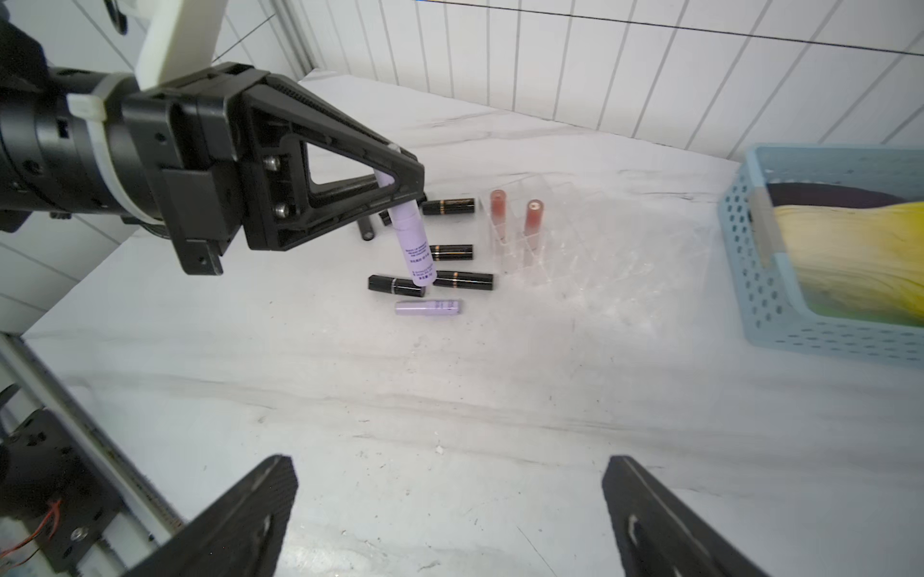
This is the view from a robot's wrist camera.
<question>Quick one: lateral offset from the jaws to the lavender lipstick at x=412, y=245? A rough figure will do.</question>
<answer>Left 1 inch</answer>
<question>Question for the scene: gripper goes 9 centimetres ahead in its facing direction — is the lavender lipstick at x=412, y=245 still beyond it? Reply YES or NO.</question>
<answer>YES</answer>
